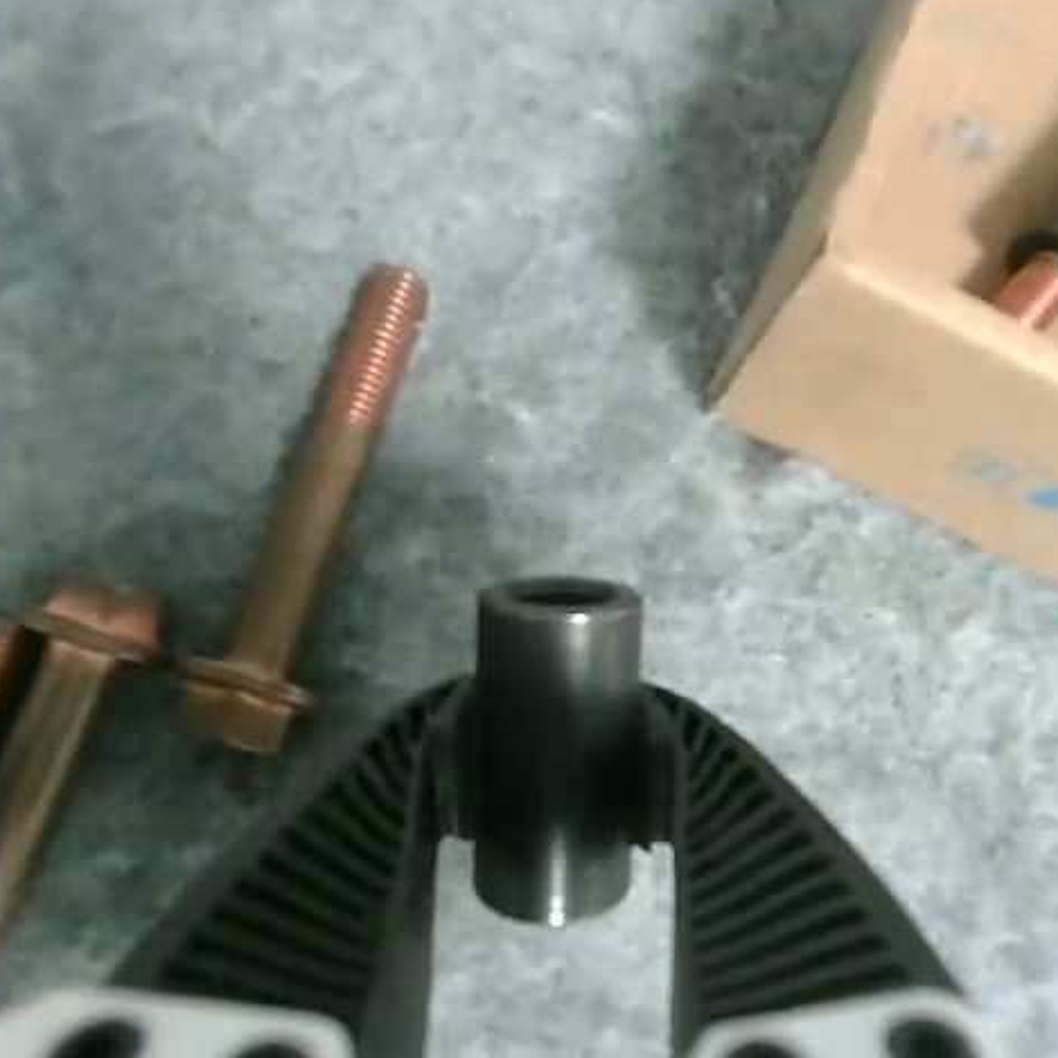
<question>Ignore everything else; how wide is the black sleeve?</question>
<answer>2.2cm</answer>
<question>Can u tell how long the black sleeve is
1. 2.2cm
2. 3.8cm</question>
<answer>2</answer>
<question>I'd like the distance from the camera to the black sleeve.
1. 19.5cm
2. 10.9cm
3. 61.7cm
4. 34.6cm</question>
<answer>2</answer>
